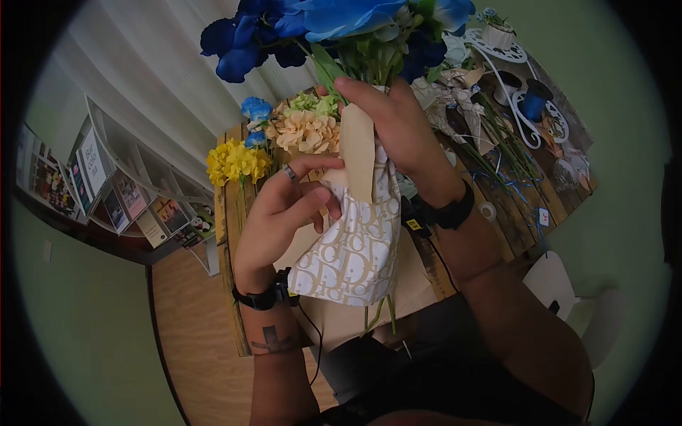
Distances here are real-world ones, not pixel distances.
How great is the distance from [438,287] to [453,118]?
18.07 inches

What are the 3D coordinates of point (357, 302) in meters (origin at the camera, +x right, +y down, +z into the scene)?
(0.016, 0.119, 0.271)

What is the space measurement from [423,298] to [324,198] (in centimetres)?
30.5

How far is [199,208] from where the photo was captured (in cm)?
104.5

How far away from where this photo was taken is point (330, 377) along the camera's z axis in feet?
1.618

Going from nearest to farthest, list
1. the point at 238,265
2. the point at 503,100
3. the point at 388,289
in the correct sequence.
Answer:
the point at 238,265
the point at 388,289
the point at 503,100

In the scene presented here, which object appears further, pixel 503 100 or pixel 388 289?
pixel 503 100

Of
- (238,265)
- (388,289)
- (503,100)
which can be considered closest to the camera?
(238,265)

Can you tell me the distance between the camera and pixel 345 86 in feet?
0.582

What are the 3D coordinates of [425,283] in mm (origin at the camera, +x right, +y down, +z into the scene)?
(159, 143, 404)

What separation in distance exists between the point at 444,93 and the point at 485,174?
0.260m

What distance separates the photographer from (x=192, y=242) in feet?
3.743

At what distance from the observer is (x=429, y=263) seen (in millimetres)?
419

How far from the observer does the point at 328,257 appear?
0.256m

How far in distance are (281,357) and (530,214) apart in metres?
0.615

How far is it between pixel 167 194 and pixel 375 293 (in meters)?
1.031

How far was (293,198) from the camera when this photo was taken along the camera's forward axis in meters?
0.262

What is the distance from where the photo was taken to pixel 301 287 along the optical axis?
0.889ft

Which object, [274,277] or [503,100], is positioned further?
[503,100]

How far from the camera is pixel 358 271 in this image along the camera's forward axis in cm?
25.3

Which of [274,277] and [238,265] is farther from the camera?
[274,277]

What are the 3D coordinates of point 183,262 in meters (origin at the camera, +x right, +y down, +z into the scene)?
(-1.321, 0.406, 1.380)

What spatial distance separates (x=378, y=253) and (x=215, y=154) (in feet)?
2.100
